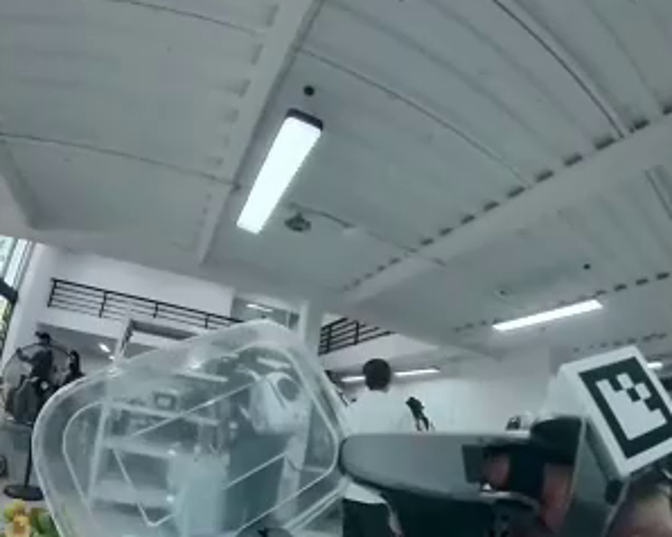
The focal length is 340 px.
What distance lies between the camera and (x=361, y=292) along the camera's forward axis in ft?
13.74

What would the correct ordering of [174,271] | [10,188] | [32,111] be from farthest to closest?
[174,271]
[10,188]
[32,111]

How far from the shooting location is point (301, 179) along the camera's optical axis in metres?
2.67

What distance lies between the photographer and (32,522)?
0.23 meters

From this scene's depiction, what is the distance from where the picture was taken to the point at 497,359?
508.5 cm

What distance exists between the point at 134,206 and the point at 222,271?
1.25 m

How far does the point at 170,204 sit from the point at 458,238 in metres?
2.54

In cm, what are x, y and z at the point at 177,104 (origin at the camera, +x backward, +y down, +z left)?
(-199.9, -107.6, 92.9)

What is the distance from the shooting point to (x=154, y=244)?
11.448 feet

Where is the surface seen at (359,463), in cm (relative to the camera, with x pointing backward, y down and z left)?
(-16.8, 10.6, -1.7)

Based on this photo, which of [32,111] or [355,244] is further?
[355,244]

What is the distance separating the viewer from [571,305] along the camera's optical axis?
303.3cm

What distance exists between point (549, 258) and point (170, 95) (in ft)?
10.81

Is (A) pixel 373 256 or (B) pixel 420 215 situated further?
(A) pixel 373 256

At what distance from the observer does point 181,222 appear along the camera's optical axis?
3.22 m

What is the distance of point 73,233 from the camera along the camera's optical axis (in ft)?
10.22

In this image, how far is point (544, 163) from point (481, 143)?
465mm
